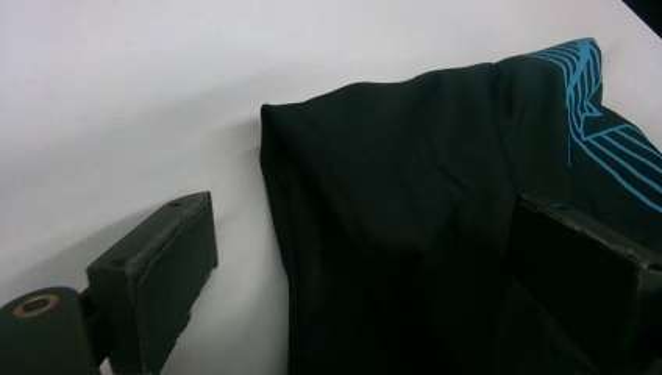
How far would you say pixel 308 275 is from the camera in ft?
0.325

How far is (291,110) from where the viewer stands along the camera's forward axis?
0.332ft

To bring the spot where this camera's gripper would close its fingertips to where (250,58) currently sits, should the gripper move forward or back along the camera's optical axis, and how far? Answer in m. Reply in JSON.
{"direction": "forward", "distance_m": 0.026}

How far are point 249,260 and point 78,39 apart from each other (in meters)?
0.096

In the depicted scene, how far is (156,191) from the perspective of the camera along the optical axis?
10.4 cm

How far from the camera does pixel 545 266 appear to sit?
3.06 inches

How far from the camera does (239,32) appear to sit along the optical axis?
0.144 meters

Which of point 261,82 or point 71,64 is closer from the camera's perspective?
point 71,64

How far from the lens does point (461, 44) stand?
0.672 feet

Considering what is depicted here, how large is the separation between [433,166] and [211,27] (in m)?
0.107

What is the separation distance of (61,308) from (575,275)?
0.095 metres

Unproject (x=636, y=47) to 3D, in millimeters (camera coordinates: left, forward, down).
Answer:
(-282, 311, -129)

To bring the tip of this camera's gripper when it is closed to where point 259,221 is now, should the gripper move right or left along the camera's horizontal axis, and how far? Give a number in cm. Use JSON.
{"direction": "left", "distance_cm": 3.3}

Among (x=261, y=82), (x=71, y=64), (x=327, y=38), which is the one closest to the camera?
(x=71, y=64)

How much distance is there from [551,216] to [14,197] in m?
0.135

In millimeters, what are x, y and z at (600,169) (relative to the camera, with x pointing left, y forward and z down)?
(-131, 164, -9)

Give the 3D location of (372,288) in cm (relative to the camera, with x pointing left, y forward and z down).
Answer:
(-1.0, 8.1, 2.4)

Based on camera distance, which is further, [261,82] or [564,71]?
[564,71]

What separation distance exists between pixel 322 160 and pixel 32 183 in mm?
80

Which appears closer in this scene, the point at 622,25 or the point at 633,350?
the point at 633,350

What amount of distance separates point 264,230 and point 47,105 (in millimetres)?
76

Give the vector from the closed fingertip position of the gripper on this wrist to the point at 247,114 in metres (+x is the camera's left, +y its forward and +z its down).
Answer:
(0.041, 0.014, -0.035)

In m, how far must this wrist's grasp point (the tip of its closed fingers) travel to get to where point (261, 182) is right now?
0.035

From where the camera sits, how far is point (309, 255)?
3.90 inches

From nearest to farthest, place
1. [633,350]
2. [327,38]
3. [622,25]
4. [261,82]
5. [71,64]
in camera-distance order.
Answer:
[633,350] < [71,64] < [261,82] < [327,38] < [622,25]

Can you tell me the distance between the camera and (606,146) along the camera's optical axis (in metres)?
0.169

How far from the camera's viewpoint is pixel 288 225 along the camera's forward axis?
10.8 cm
